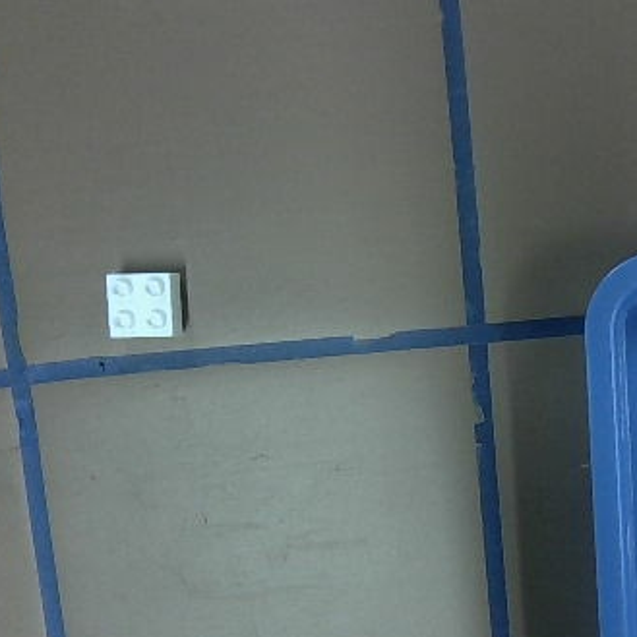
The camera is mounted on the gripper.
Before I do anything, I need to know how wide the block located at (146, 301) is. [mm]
~35 mm.

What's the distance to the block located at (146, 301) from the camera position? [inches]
~18 in.

